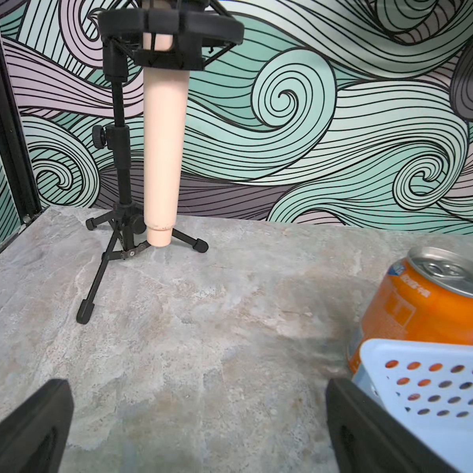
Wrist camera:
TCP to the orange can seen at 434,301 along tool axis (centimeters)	7.7
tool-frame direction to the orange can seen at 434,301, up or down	down
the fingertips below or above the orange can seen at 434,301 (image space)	below
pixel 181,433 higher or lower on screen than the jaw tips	lower
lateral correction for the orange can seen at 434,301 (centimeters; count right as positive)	15.7
